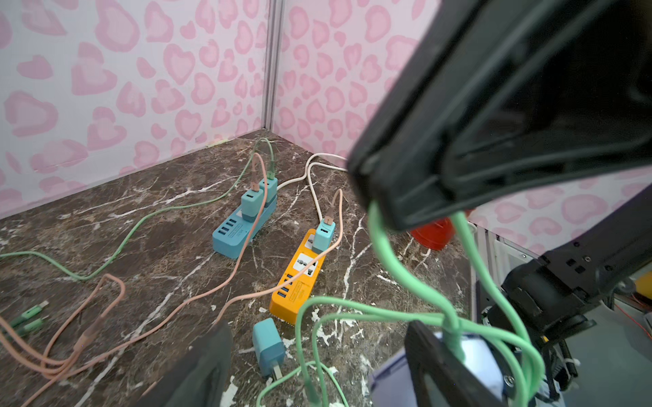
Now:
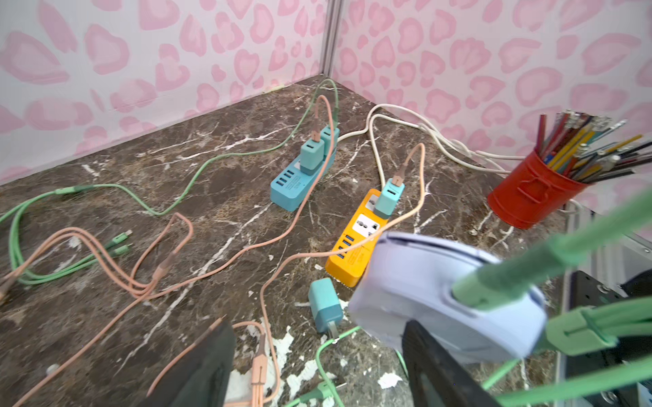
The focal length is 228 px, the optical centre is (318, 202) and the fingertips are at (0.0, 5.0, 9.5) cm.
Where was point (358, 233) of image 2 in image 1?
[298, 271]
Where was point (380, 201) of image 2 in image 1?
[316, 240]
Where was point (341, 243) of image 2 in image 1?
[282, 282]
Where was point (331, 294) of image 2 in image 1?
[273, 333]
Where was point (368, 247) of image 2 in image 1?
[308, 283]
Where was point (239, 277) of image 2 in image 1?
[178, 333]
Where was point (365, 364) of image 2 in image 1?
[311, 398]
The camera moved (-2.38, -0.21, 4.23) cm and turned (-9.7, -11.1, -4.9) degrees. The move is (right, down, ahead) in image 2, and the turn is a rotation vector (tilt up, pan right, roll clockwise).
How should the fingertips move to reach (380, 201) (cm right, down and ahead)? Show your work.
In image 1: (316, 240)
Lens distortion: small
Corrected for the turn = (316, 240) rotated by (9.7, 11.1, 4.9) degrees = (359, 203)
Parallax in x = 359 - 380 = -21 px
Pixels from centre = 359 - 318 = 41 px
Depth = (focal length · move right - pixels from centre · move ahead) / parallax = (228 · (-2.38) - 41 · 4.23) / (-21) = (-542.64 - 173.43) / (-21) = -716.07 / (-21) = 34.1 cm
Right of the camera ≈ 9.2 cm
Down from the camera ≈ 0.0 cm
Offset = (right, down, depth) - fingertips = (9.2, 0.0, 34.1) - (0.0, 5.0, 9.5) = (9.2, -5.0, 24.6) cm
Between the fingers? no
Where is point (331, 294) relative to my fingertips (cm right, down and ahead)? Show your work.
In image 1: (273, 333)
Lens distortion: small
Corrected for the turn = (273, 333) rotated by (9.7, 11.1, 4.9) degrees = (311, 282)
Parallax in x = 311 - 331 = -20 px
Pixels from centre = 311 - 318 = -7 px
Depth = (focal length · move right - pixels from centre · move ahead) / parallax = (228 · (-2.38) - (-7) · 4.23) / (-20) = (-542.64 - (-29.61)) / (-20) = -513.03 / (-20) = 25.7 cm
Right of the camera ≈ 1.4 cm
Down from the camera ≈ 9.7 cm
Offset = (right, down, depth) - fingertips = (1.4, 9.7, 25.7) - (0.0, 5.0, 9.5) = (1.4, 4.7, 16.2) cm
Between the fingers? no
